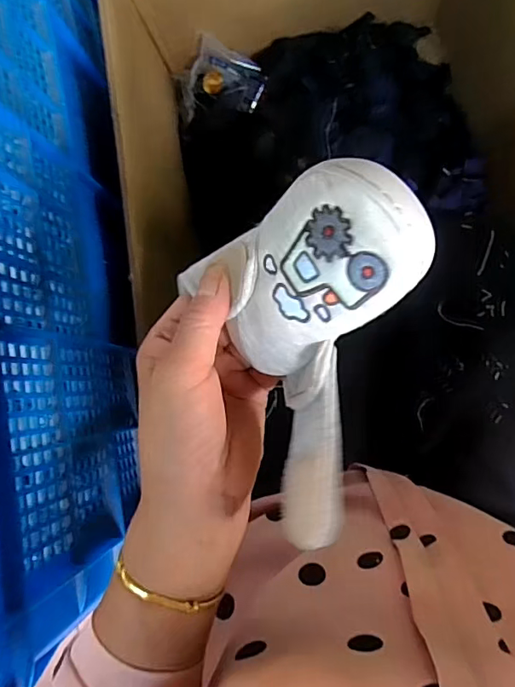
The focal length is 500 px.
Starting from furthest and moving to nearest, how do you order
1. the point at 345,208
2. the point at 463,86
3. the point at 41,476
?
1. the point at 463,86
2. the point at 41,476
3. the point at 345,208

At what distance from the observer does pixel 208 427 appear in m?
0.23

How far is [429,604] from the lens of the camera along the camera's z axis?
27.4 cm

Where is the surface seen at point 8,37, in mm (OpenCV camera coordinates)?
(-242, -298, 487)

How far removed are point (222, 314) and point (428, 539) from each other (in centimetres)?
21.9

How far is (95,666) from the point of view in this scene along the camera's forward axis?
26.3 centimetres

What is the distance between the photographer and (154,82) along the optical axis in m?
0.72

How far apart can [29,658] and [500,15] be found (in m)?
0.82

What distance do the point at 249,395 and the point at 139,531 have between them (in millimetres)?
89

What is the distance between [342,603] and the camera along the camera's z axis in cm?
30.0

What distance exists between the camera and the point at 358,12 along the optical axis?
30.80 inches

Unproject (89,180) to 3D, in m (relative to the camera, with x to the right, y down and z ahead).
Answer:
(-0.195, -0.189, 0.579)

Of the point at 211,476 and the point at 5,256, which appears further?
the point at 5,256

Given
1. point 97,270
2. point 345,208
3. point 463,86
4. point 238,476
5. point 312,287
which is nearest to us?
point 345,208

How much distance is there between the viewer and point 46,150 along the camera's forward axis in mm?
502

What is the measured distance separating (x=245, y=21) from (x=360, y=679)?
85.9cm

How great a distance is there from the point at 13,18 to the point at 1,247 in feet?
0.89

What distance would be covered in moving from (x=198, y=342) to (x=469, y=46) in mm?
753

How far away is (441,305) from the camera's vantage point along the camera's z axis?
403 mm

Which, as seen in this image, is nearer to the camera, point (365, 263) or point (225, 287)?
point (365, 263)

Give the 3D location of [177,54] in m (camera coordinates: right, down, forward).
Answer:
(-0.125, -0.453, 0.785)

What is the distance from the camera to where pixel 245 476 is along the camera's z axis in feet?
0.82
